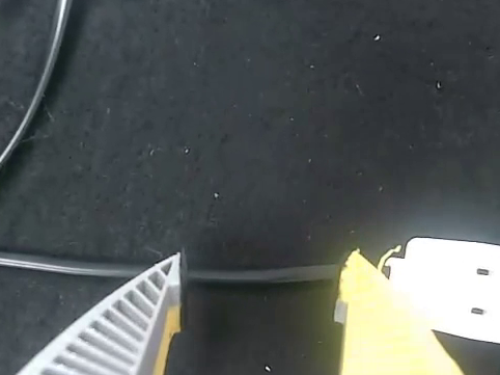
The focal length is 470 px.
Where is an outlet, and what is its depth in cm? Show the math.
Location: (482, 293)
Opposite edges: (468, 339), (483, 243)
Size in the image = √((483 − 468)² + (339 − 243)²) = 97 px
Actual size ≈ 3.0 cm
Depth = focal length × actual size / size in the image = 470 × 3.0 / 97 = 14.5 cm
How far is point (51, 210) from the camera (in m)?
0.142
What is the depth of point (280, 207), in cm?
15.6
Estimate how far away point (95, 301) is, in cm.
14.3
